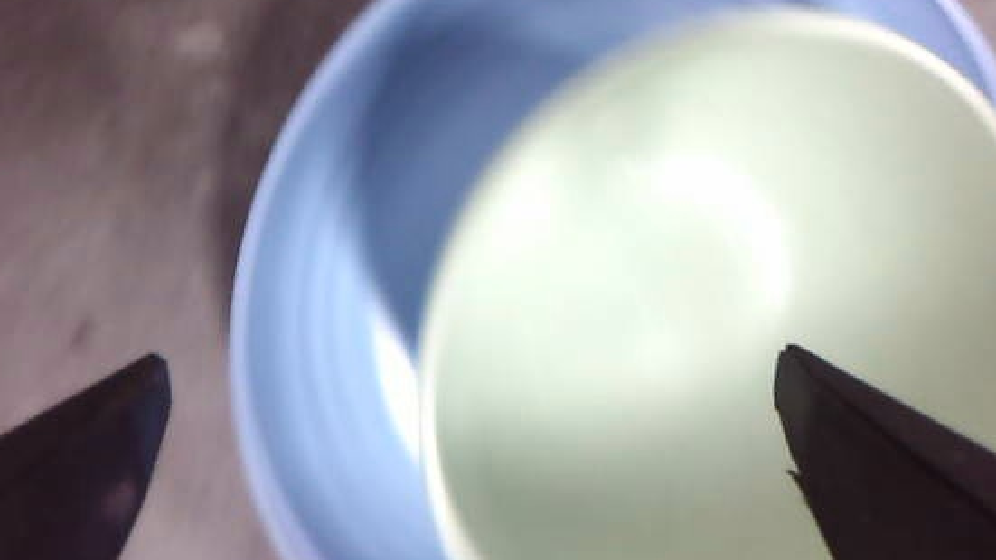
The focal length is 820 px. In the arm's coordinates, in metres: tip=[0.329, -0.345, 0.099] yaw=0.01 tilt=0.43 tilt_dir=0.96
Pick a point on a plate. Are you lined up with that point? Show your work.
Plate: pixel (337, 282)
Spot straight below the gripper: (442, 335)
Gap right in the picture ~ -0.016 m
Gap up in the picture ~ 0.005 m
Picture right, in the arm's axes = (cos(yaw), sin(yaw)) = (cos(0.01), sin(0.01)) = (1.000, 0.010)
Picture up, in the arm's axes = (-sin(yaw), cos(yaw)) = (-0.010, 1.000)
Move = gap right * picture right + gap up * picture up = -0.016 * (1.000, 0.010) + 0.005 * (-0.010, 1.000) = (-0.016, 0.005) m
Target = tip + move = (0.329, -0.345) + (-0.016, 0.005) = (0.313, -0.340) m
Length of the move = sqrt((-0.016)**2 + 0.005**2) = 0.017 m
Lined up (within 0.02 m)? 0.017 < 0.02, so yes
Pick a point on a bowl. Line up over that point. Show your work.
Bowl: pixel (714, 320)
Spot straight below the gripper: (442, 335)
Gap right in the picture ~ 0.081 m
Gap up in the picture ~ -0.010 m
Picture right, in the arm's axes = (cos(yaw), sin(yaw)) = (cos(0.01), sin(0.01)) = (1.000, 0.010)
Picture up, in the arm's axes = (-sin(yaw), cos(yaw)) = (-0.010, 1.000)
Move = gap right * picture right + gap up * picture up = 0.081 * (1.000, 0.010) + (-0.010) * (-0.010, 1.000) = (0.081, -0.009) m
Target = tip + move = (0.329, -0.345) + (0.081, -0.009) = (0.410, -0.354) m
Length of the move = sqrt(0.081**2 + (-0.009)**2) = 0.081 m
Already lined up (within 0.02 m)? 0.081 >= 0.02, so no
